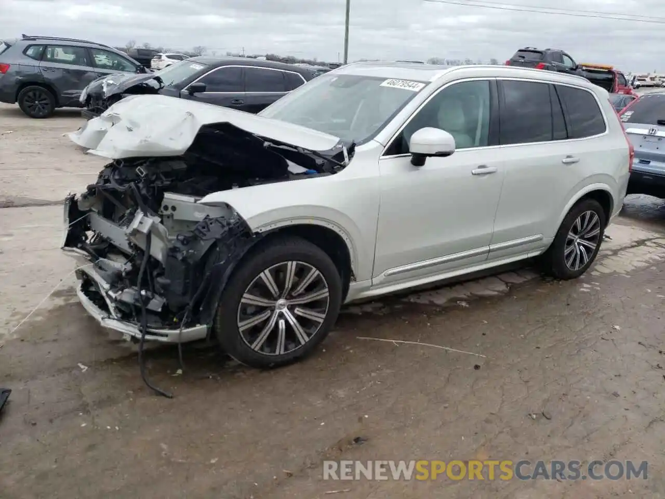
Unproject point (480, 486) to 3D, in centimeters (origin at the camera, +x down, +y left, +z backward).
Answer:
(118, -74, -286)

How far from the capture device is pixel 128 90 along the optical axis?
929 centimetres

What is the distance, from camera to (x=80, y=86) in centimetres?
1368

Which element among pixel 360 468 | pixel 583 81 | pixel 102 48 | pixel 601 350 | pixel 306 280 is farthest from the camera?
pixel 102 48

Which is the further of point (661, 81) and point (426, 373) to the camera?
point (661, 81)

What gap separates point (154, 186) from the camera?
346 cm

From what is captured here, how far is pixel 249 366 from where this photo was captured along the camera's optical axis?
12.0ft

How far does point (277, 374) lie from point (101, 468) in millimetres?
1197

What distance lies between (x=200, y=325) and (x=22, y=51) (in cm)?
1281

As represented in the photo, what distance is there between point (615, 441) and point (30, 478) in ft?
10.1

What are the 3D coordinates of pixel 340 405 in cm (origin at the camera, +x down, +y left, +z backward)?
(93, -5, -340)

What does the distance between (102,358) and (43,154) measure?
748 centimetres

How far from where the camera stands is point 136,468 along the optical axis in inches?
110

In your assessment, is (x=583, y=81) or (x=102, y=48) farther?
(x=102, y=48)

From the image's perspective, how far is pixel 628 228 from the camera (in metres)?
7.95

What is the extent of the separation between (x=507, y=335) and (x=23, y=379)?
3373mm

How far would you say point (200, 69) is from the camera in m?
10.7

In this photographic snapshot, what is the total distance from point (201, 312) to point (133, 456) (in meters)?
0.84

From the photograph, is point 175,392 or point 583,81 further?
point 583,81

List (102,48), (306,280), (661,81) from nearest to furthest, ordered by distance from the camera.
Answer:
(306,280) < (102,48) < (661,81)

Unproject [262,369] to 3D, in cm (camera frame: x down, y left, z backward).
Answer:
(77, 45, -368)

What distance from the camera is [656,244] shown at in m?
7.26

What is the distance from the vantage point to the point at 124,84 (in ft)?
29.8
